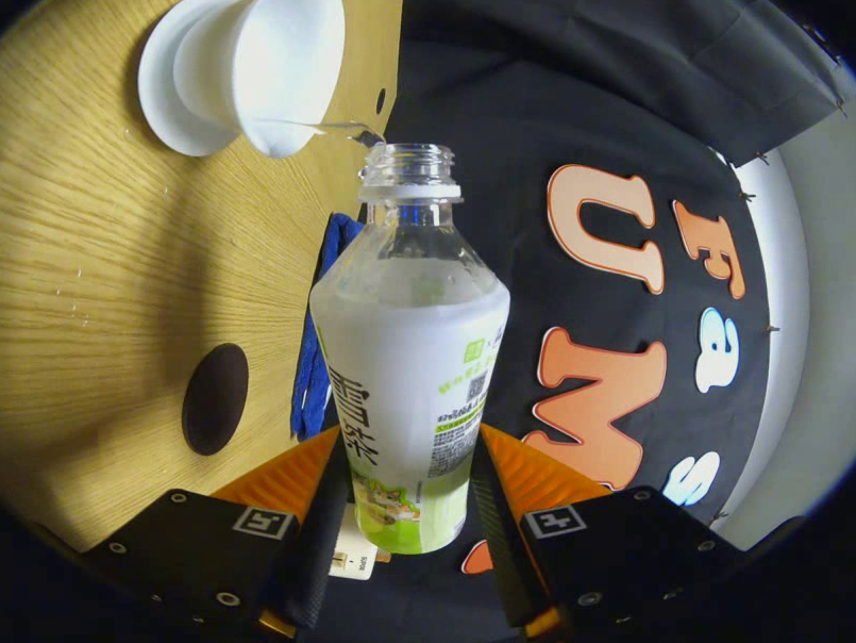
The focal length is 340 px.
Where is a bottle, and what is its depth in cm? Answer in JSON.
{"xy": [406, 298], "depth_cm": 8.0}
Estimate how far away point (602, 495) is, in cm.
6.6
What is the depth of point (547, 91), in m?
0.714
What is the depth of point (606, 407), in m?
0.517
